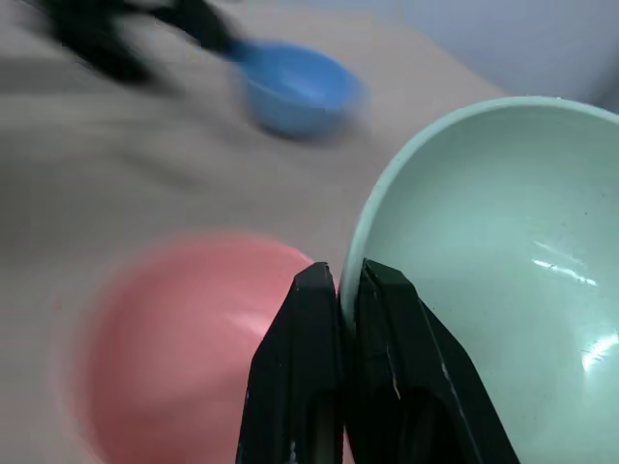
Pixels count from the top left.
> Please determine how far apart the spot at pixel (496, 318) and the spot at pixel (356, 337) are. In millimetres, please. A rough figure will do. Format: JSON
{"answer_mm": 78}
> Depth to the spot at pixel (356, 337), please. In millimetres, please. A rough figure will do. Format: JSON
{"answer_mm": 72}
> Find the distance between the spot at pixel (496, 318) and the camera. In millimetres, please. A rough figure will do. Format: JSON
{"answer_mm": 127}
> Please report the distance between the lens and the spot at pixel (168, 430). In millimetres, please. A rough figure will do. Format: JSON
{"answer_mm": 177}
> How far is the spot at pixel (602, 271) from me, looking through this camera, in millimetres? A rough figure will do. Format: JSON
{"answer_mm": 134}
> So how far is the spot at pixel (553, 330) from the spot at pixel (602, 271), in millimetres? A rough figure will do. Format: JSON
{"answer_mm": 28}
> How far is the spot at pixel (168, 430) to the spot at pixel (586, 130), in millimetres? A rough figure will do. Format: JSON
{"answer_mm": 203}
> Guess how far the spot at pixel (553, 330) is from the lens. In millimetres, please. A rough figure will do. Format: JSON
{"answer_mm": 131}
